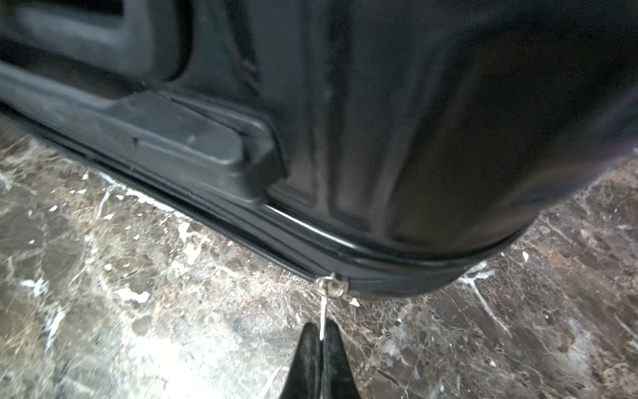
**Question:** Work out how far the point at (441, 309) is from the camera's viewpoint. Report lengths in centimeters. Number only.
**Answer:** 19.2

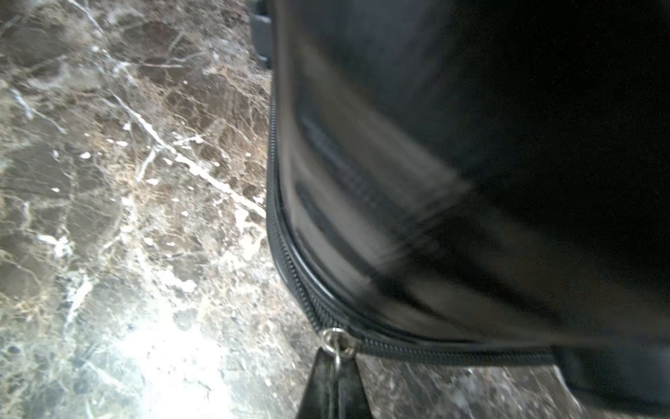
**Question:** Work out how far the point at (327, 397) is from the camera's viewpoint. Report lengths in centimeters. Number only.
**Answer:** 6.5

